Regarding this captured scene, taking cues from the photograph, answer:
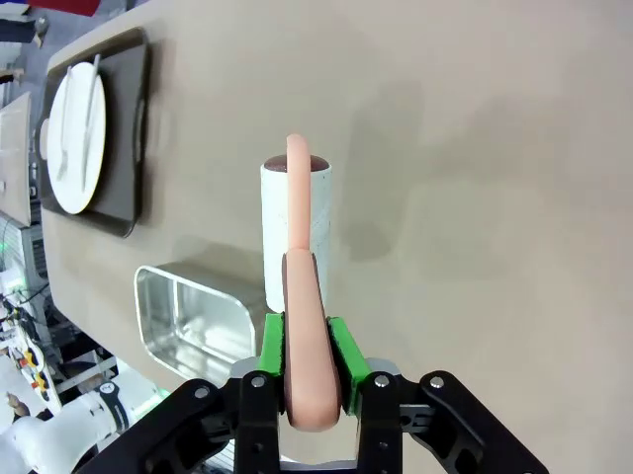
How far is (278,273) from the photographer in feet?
0.693

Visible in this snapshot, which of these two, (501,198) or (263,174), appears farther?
(501,198)

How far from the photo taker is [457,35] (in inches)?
9.39

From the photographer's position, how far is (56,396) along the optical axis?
1.456m

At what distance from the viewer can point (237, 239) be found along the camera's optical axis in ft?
1.237

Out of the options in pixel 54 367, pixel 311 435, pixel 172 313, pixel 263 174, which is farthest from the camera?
pixel 54 367

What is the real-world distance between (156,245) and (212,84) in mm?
222

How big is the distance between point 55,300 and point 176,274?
1.982ft

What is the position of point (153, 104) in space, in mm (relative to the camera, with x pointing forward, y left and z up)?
(406, 211, 181)

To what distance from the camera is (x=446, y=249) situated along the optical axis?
28.0cm

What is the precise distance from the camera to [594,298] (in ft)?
0.743

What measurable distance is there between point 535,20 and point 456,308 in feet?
0.822

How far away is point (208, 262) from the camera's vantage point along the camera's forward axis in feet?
1.331

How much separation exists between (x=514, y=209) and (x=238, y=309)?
30.1 centimetres

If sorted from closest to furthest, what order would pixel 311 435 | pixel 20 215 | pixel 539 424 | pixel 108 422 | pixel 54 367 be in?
pixel 539 424 → pixel 311 435 → pixel 108 422 → pixel 20 215 → pixel 54 367

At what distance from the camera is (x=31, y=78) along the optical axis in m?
2.525

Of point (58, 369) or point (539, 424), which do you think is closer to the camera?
point (539, 424)

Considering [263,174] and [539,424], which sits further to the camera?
[539,424]

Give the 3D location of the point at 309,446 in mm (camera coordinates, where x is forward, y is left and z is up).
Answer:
(394, 10, -250)

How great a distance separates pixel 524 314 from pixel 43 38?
4131mm

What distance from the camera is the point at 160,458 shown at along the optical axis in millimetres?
76

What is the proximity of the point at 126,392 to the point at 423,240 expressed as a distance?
0.766 meters

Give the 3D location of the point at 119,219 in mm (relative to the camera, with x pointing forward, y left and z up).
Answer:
(472, 291, 36)
